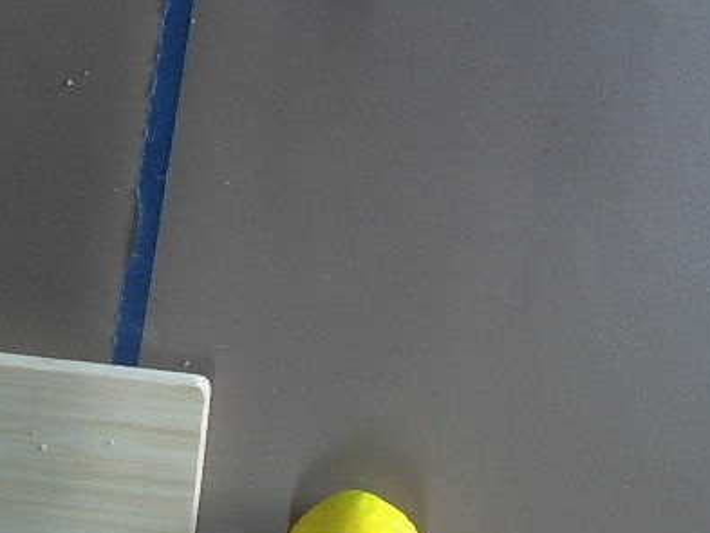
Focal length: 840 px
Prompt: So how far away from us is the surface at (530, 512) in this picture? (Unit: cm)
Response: 33.1 centimeters

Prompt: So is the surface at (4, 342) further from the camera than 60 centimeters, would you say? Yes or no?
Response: no

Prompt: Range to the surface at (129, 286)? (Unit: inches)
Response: 12.2 inches

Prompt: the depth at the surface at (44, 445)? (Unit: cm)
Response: 30.4 centimeters

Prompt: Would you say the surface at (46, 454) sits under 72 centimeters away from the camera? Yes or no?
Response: yes

